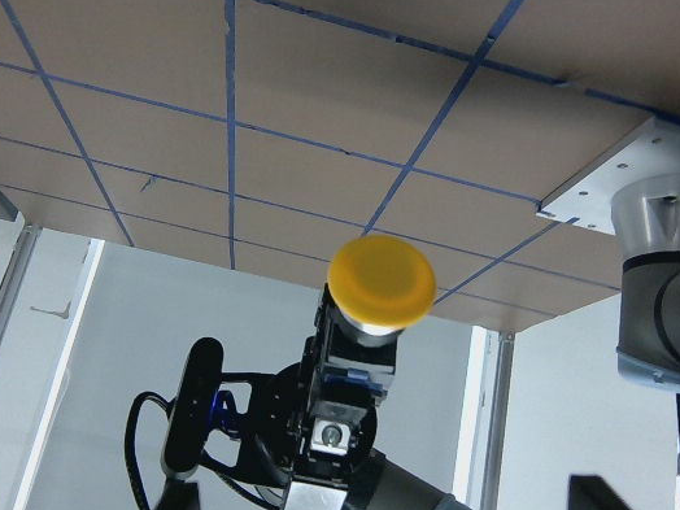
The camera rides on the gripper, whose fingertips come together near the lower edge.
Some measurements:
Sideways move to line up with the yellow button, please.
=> 0.4 inches right.
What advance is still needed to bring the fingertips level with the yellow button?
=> Approximately 6.2 inches.
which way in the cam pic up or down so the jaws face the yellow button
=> Up.
